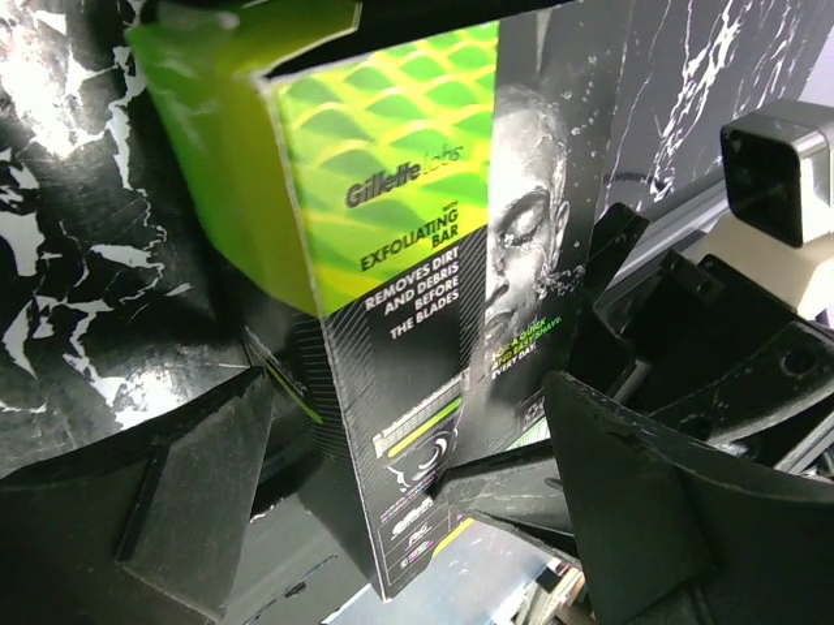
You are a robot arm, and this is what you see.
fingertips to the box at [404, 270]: 5.1 cm
